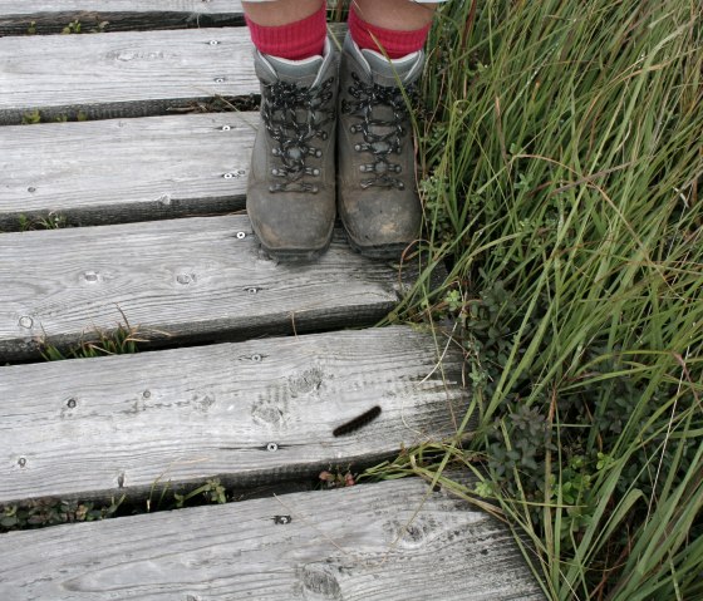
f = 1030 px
**Could a parallel gripper set to 0.2 ft close around the muddy hiking boot at pixel column 377, row 152? Answer yes or no.**
No

**Need depth of the small green plant at pixel column 99, row 344 from the camera. [feet] Number only.**
4.1

**Along the viewing direction, how far away is the muddy hiking boot at pixel column 377, row 152? [feet] Number only.**
4.3

**how long is the small green plant at pixel column 99, row 344
[feet] Number only.**
0.4

